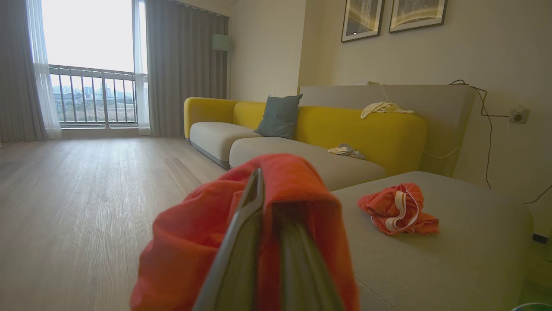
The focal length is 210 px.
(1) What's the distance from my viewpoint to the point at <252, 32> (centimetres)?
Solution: About 308.0 cm.
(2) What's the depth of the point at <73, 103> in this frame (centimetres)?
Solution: About 277.6 cm.
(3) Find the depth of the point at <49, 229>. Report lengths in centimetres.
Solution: About 98.2 cm.
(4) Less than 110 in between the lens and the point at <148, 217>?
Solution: Yes.
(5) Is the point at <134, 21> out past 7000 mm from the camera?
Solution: No.
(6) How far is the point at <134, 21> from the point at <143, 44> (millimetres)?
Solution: About 308 mm.
